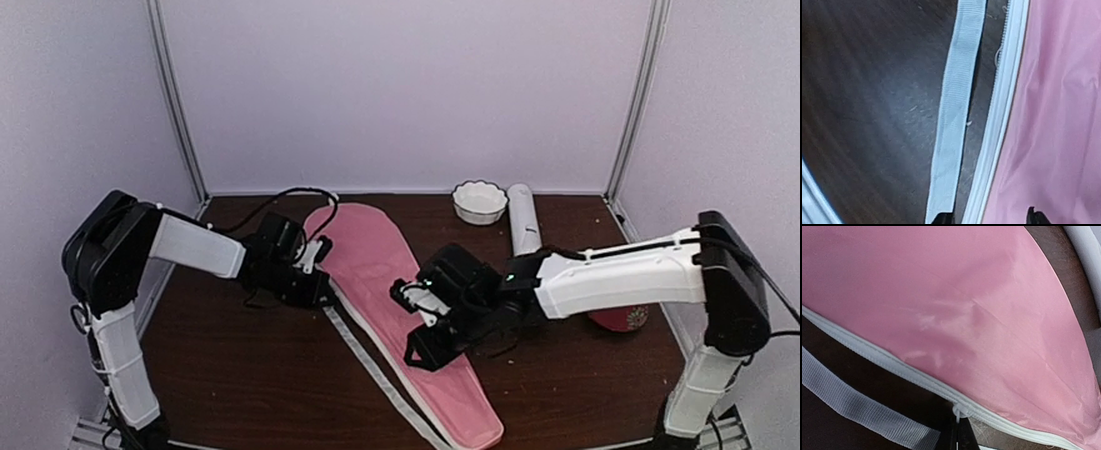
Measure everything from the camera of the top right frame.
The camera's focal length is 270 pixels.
**Question:** Let me know the depth of the white zip at (1006, 75). No need to be exact.
**Answer:** approximately 0.16 m

**Question:** Let me know the depth of the pale grey-white woven strap at (966, 41). No need to be exact.
**Answer:** approximately 0.17 m

**Question:** Let me know the depth of point (997, 90). No need to be exact.
**Answer:** approximately 0.16 m

**Question:** Let me know the depth of point (827, 36). No need to be exact.
**Answer:** approximately 0.22 m

